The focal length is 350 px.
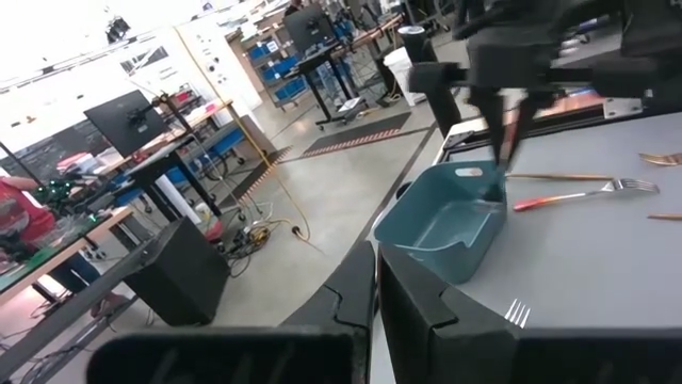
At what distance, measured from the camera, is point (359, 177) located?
9.884 ft

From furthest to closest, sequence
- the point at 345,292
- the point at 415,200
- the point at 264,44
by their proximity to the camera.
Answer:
the point at 264,44
the point at 415,200
the point at 345,292

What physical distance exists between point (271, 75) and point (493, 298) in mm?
5758

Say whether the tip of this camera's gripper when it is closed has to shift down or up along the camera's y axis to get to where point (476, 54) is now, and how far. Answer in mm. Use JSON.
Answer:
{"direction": "up", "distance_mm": 118}

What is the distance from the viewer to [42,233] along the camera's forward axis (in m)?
2.475

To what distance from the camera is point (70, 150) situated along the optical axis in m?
4.247

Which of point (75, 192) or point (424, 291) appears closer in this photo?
point (424, 291)

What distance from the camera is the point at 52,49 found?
412.9 cm

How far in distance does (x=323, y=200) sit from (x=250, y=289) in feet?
3.255

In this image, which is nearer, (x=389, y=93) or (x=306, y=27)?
(x=306, y=27)

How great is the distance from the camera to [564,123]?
63.2 centimetres

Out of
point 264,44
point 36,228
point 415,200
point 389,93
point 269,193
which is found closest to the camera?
point 415,200

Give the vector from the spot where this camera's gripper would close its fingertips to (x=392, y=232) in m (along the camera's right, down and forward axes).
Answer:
(0.065, 0.038, 0.428)

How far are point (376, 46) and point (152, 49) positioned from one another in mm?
3112

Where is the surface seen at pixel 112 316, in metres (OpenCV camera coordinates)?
(-1.637, 0.856, 2.412)

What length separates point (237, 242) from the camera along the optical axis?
3.012 meters

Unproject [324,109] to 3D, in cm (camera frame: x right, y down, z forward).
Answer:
(-26.3, -114.7, 462.4)

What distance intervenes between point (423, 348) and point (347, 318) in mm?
16

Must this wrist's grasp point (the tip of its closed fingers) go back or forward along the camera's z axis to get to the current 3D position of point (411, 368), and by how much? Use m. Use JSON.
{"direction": "back", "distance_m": 0.039}

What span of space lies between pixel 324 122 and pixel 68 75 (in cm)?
324.7

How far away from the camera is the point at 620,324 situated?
0.324 metres

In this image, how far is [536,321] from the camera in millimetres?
364

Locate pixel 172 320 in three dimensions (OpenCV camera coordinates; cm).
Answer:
(-109.4, 79.7, 217.8)

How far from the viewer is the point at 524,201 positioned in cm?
52.4

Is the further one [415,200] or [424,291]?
[415,200]

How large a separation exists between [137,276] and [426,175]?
203.1cm

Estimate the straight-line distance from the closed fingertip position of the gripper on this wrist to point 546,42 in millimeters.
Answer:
204
